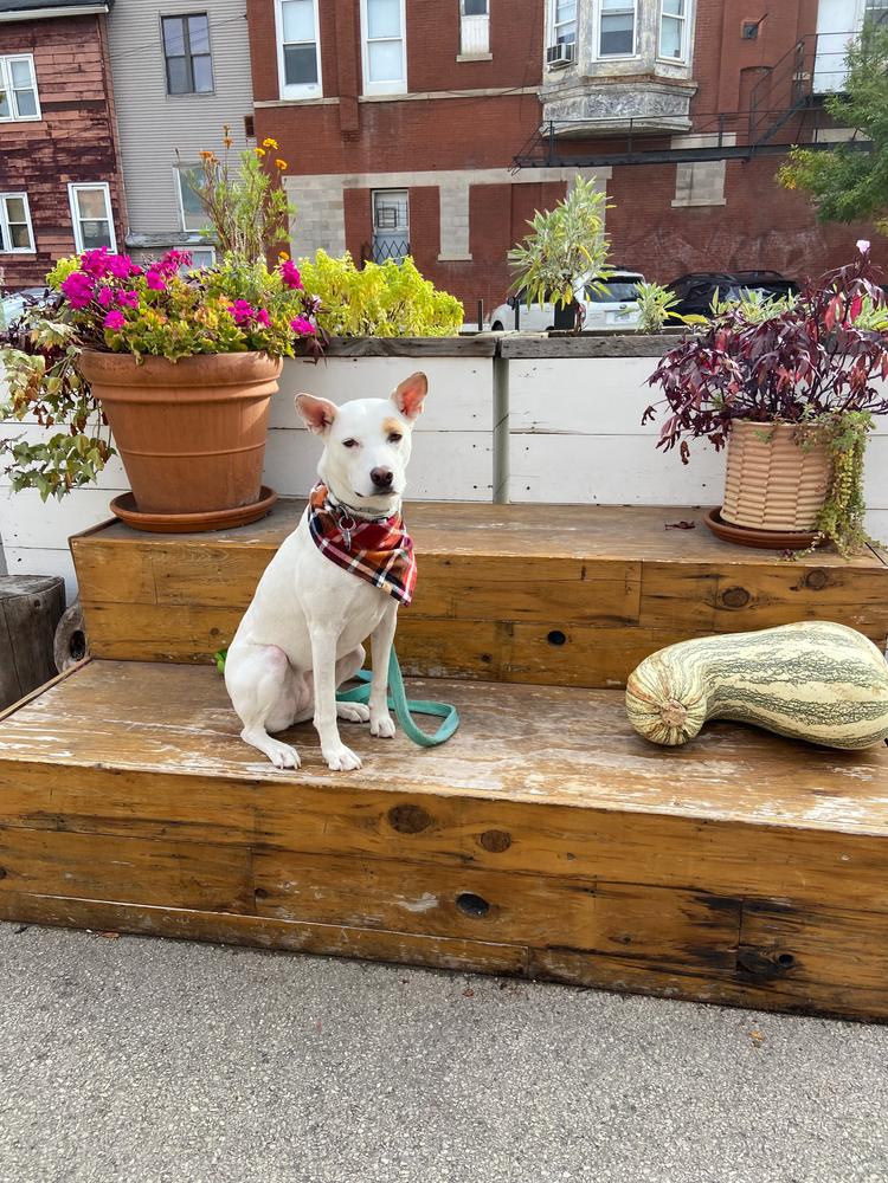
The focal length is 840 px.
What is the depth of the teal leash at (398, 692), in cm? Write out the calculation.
Endpoints: (362, 670), (439, 745)
Physical span ≈ 26.9 cm
Span in pixels = sqrt((439 - 362)^2 + (745 - 670)^2) = 107 px
Distance from the camera = focal length * physical span / span in pixels = 840 * 26.9 / 107 = 211.2 cm
